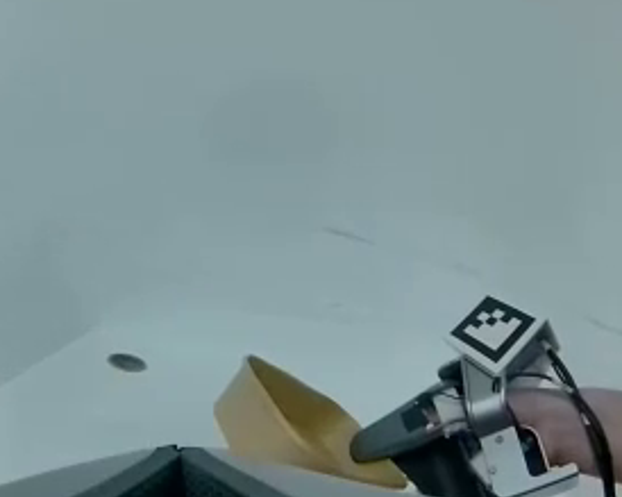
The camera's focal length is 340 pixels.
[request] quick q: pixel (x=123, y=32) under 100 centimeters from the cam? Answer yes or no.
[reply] Yes
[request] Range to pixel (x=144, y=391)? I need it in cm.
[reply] That's 43.4 centimeters.
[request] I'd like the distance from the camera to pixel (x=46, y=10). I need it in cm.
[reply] The camera is 57.1 centimeters from pixel (x=46, y=10).
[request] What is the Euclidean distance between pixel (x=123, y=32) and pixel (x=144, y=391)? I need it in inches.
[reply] roughly 29.0 inches
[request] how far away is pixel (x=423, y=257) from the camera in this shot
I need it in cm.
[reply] 74.3 centimeters from the camera.
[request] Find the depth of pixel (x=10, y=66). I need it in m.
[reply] 0.549 meters, roughly.
